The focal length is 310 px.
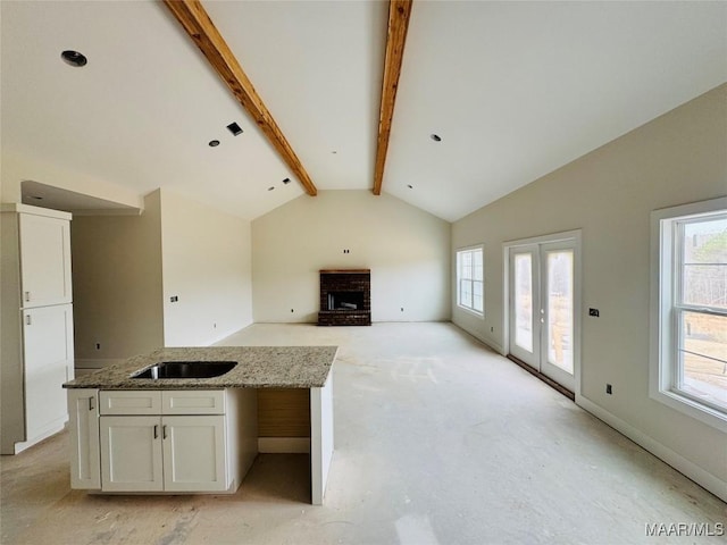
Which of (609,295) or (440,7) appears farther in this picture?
(609,295)

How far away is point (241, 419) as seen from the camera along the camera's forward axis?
7.11ft

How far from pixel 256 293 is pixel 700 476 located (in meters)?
8.22

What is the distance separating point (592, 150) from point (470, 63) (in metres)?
1.53

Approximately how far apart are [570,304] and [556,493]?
7.23ft

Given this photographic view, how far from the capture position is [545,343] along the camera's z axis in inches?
162

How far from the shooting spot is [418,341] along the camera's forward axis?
20.6 ft

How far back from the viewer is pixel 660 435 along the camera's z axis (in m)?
2.38

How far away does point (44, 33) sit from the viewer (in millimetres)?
2152

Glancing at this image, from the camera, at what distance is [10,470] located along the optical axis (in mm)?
2354

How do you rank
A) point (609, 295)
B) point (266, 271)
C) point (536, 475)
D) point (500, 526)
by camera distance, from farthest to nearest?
point (266, 271)
point (609, 295)
point (536, 475)
point (500, 526)

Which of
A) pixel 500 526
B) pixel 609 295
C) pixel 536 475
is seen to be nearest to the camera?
pixel 500 526

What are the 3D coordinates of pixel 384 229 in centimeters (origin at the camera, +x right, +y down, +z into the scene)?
(57, -116, 841)

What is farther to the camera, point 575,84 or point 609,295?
point 609,295

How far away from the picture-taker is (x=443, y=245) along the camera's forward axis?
843 centimetres

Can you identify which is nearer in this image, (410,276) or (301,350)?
(301,350)

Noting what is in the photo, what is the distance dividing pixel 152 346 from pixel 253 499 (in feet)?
12.0

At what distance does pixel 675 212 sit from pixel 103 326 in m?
6.77

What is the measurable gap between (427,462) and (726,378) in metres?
2.09

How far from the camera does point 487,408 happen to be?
10.8ft

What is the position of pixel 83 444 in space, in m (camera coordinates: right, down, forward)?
(-1.76, 1.08, 1.95)

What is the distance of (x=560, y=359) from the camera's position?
383 centimetres

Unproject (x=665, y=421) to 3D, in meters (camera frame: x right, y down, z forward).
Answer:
(2.28, 1.13, 2.35)
